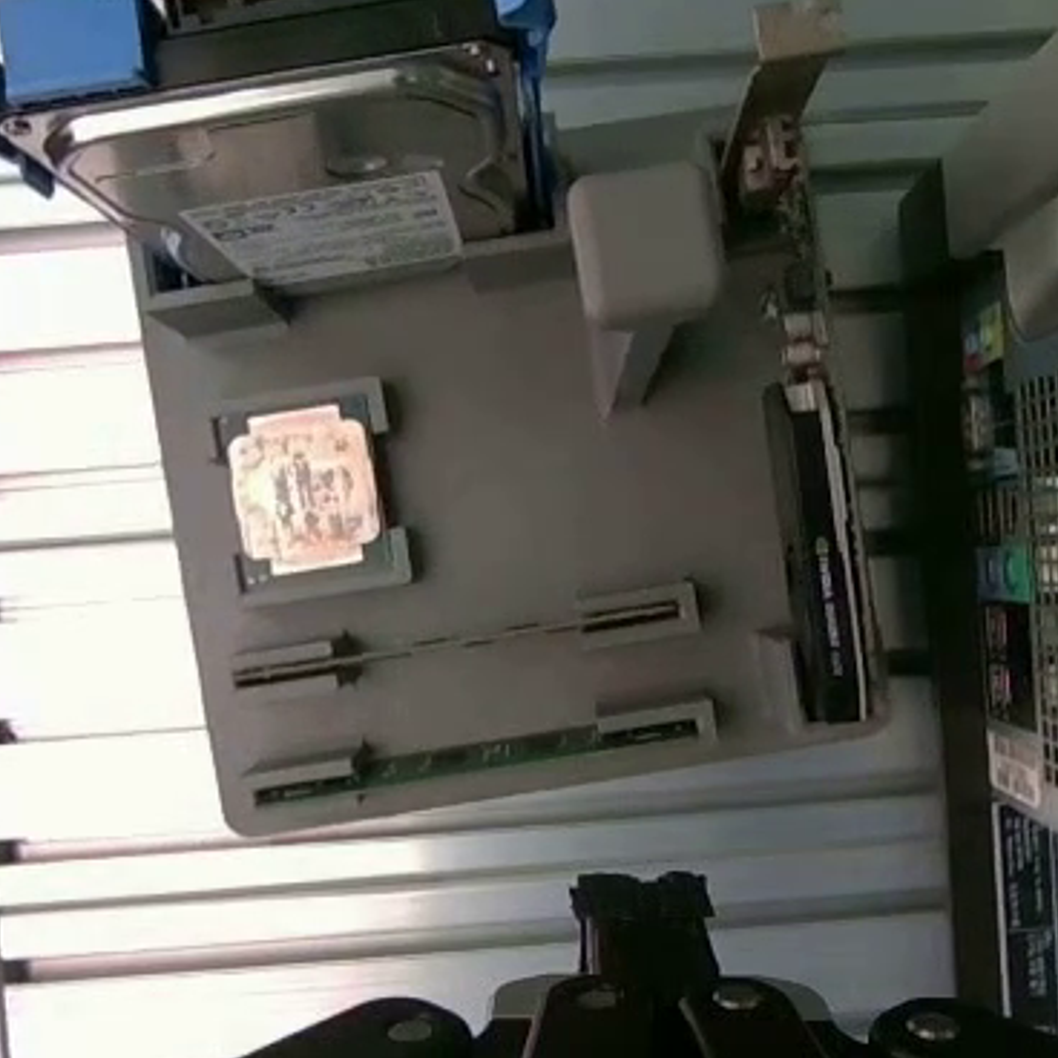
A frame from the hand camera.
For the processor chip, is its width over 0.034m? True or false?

true

